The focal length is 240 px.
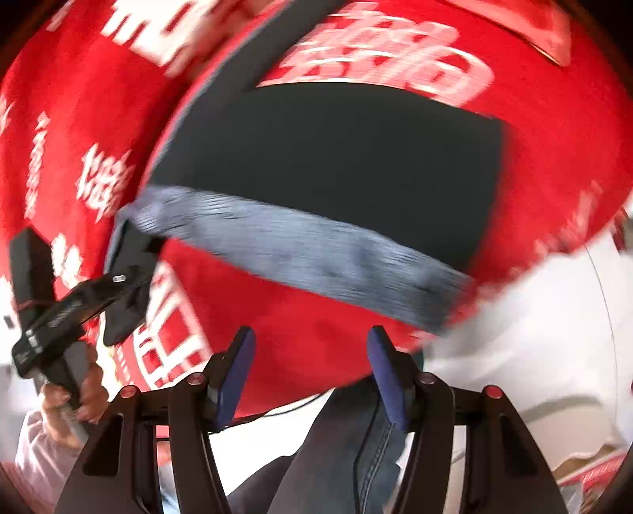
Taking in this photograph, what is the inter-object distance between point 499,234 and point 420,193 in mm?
61

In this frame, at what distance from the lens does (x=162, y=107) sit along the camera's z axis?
286 mm

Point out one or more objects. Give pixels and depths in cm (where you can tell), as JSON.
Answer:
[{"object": "waistband", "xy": [297, 249]}, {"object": "pants", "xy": [336, 166], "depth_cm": 15.3}]

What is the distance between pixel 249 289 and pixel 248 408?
0.502 ft

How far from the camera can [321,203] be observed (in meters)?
0.156

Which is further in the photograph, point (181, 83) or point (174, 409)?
point (181, 83)

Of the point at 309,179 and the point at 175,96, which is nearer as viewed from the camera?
the point at 309,179

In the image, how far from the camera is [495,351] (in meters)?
0.518

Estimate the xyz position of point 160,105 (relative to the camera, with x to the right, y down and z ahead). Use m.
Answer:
(-0.254, -0.278, 0.280)

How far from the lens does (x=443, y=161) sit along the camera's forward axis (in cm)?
12.7

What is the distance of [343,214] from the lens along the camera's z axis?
5.94 inches

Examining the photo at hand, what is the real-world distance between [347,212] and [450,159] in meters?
0.078

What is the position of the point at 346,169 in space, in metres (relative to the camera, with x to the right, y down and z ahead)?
(0.023, -0.067, 0.150)

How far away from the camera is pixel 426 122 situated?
0.423 ft

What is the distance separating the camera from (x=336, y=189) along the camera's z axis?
0.153 m

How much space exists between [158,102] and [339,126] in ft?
1.146

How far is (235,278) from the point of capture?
0.226m
